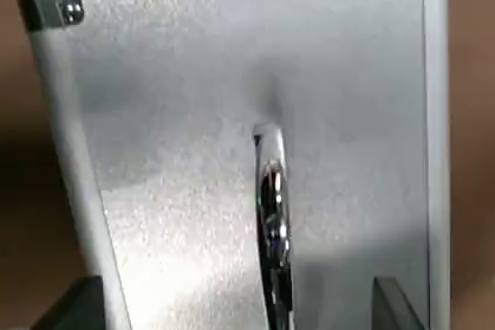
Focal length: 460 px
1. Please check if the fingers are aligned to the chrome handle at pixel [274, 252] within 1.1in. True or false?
True.
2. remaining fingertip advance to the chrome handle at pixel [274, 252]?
0.007m.
